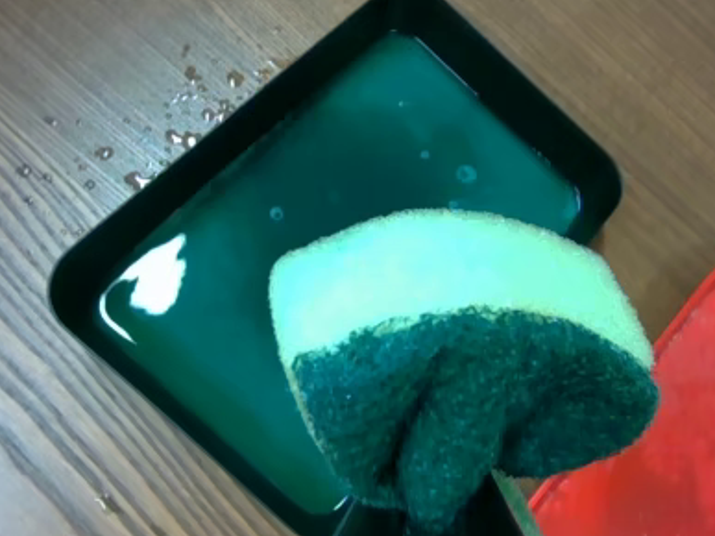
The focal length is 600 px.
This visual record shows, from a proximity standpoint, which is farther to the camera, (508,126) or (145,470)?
(508,126)

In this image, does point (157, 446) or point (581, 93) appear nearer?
point (157, 446)

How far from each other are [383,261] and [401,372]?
0.49 inches

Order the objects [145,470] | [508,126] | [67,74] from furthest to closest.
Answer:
[508,126] > [67,74] > [145,470]

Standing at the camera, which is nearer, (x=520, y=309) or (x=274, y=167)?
(x=520, y=309)

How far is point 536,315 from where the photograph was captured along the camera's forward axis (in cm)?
6.2

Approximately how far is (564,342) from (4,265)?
32.4 centimetres

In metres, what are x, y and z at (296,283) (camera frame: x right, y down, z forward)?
(-0.007, 0.002, 0.070)

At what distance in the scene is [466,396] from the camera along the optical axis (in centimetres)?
6.6

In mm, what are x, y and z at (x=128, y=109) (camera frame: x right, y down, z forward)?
(-125, -87, 350)

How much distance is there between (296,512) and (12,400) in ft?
0.48

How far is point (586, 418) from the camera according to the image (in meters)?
0.07

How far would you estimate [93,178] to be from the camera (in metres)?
0.34

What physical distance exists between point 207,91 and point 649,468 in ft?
1.13

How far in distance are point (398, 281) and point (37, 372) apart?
298mm

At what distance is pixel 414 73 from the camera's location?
0.38 meters

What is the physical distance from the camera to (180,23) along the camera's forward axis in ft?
1.21

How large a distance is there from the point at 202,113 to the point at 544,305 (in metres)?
0.33

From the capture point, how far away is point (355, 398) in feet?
0.21

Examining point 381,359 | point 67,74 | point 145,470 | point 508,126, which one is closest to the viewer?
point 381,359

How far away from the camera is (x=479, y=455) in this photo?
0.233ft

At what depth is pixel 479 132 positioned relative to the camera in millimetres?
377

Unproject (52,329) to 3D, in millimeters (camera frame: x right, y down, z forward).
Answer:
(-149, 31, 317)
